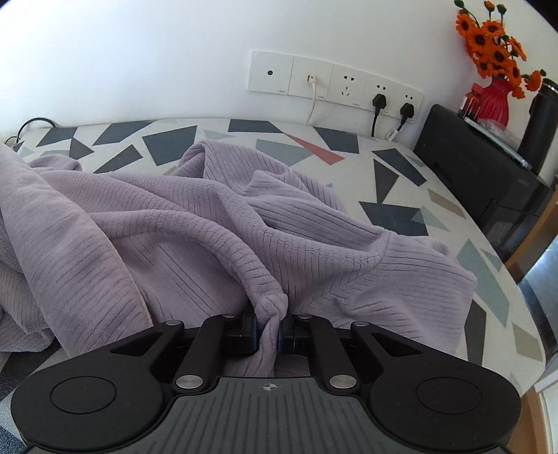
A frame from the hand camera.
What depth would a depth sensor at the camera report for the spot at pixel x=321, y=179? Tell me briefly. Roughly 37.4 cm from the viewpoint.
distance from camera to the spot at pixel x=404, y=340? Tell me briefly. Around 7.2 cm.
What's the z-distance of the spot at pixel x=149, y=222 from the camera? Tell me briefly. Roughly 12.1 cm.
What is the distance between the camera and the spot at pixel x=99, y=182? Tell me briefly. Depth: 13.5 cm.
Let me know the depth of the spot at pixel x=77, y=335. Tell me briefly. I'd say 7.6 cm.
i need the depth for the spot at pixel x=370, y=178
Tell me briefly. Around 40.4 cm.
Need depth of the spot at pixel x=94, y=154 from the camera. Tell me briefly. It's roughly 35.3 cm from the lens.
